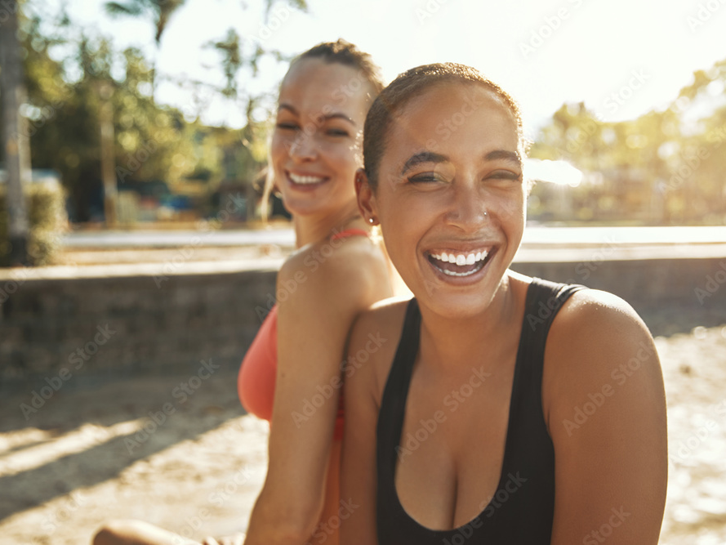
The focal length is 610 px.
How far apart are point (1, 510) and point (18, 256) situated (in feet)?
20.6

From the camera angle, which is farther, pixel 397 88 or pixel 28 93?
pixel 28 93

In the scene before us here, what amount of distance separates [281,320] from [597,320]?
0.89 metres

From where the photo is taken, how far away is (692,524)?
321 cm

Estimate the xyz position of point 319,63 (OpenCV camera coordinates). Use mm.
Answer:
(-155, -751, 2194)

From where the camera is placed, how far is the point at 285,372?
1.78 metres

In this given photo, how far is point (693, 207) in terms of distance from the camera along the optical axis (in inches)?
1666

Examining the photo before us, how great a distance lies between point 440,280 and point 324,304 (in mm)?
408

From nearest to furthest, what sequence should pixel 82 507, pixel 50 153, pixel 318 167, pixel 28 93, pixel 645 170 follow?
1. pixel 318 167
2. pixel 82 507
3. pixel 28 93
4. pixel 50 153
5. pixel 645 170

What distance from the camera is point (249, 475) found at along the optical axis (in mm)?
4024

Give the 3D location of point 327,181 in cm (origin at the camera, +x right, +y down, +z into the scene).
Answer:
(-13, -34, 229)

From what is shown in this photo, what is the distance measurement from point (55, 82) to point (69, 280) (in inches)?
789

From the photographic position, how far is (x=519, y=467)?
1.39 meters

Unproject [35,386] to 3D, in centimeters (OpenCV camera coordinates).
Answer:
(-289, 101, 546)

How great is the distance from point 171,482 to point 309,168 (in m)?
2.57

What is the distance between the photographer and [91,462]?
416 centimetres

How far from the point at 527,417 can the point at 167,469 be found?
10.8ft

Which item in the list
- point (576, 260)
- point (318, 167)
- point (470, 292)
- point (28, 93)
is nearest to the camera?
point (470, 292)

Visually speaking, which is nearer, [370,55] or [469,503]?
[469,503]

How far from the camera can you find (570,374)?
1.36m

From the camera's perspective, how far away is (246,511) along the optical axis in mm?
3585

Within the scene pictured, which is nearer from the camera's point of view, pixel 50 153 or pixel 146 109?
pixel 146 109

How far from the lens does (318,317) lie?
1781mm
